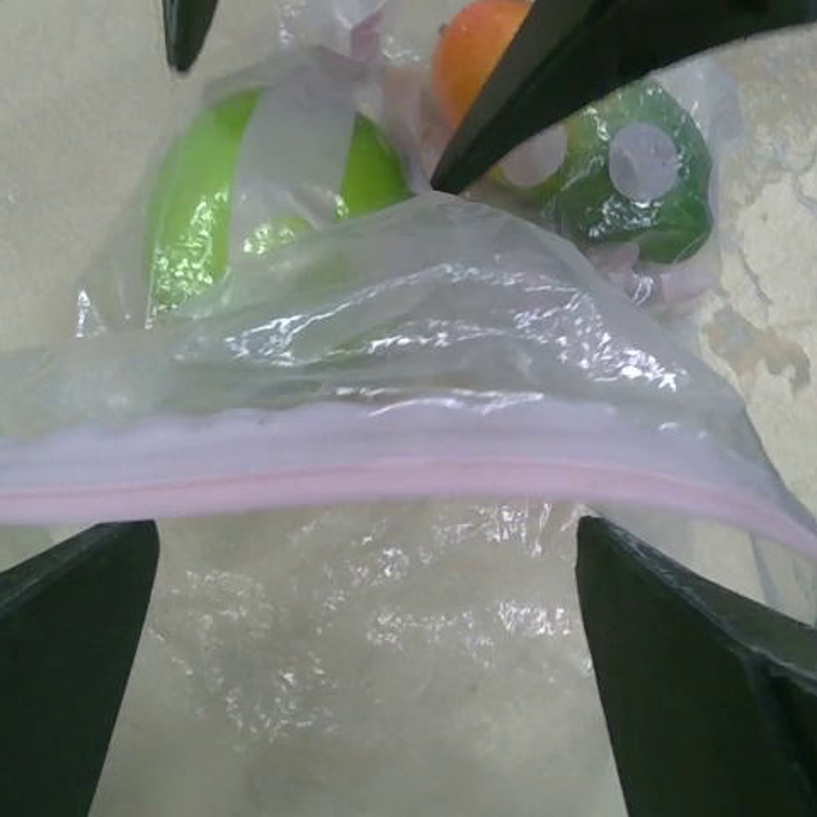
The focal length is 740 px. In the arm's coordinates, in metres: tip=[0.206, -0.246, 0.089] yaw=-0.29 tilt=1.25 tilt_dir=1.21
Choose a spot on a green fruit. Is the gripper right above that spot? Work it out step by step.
Green fruit: at (191, 199)
Spot straight below the gripper: (319, 596)
Error right in the image ≈ -0.044 m
Error up in the image ≈ 0.084 m
Image right, in the arm's axes = (cos(yaw), sin(yaw)) = (cos(-0.29), sin(-0.29)) = (0.958, -0.286)
Image up, in the arm's axes = (-sin(yaw), cos(yaw)) = (0.286, 0.958)
Move = error right × image right + error up × image up = -0.044 × (0.958, -0.286) + 0.084 × (0.286, 0.958) = (-0.018, 0.093) m
Goal = tip + move = (0.206, -0.246) + (-0.018, 0.093) = (0.188, -0.153) m
Distance to move = √((-0.018)² + 0.093²) = 0.095 m
Lined up (within 0.02 m)? 0.095 ≥ 0.02, so no
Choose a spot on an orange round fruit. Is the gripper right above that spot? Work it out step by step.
Orange round fruit: at (477, 34)
Spot straight below the gripper: (319, 596)
Error right in the image ≈ 0.039 m
Error up in the image ≈ 0.178 m
Image right, in the arm's axes = (cos(yaw), sin(yaw)) = (cos(-0.29), sin(-0.29)) = (0.958, -0.286)
Image up, in the arm's axes = (-sin(yaw), cos(yaw)) = (0.286, 0.958)
Move = error right × image right + error up × image up = 0.039 × (0.958, -0.286) + 0.178 × (0.286, 0.958) = (0.088, 0.159) m
Goal = tip + move = (0.206, -0.246) + (0.088, 0.159) = (0.294, -0.087) m
Distance to move = √(0.088² + 0.159²) = 0.182 m
Lined up (within 0.02 m)? 0.182 ≥ 0.02, so no
